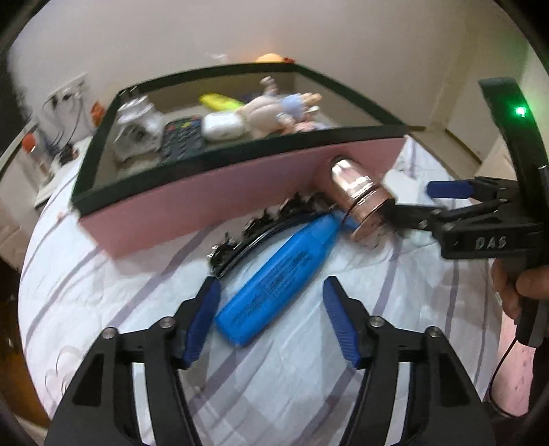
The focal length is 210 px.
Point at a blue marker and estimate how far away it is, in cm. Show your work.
Position in the image: (266, 294)
Opposite edges: (266, 262), (297, 292)
Span in the image = √((297 - 266)² + (292 - 262)²) = 43 px
Physical span ≈ 2.4 cm
Depth = focal length × physical span / span in the image = 210 × 2.4 / 43 = 11.7 cm
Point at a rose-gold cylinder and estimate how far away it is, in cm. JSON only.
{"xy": [342, 178], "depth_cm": 13.5}
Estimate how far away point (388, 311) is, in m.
0.115
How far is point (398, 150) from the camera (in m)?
0.180
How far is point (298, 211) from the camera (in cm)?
14.8
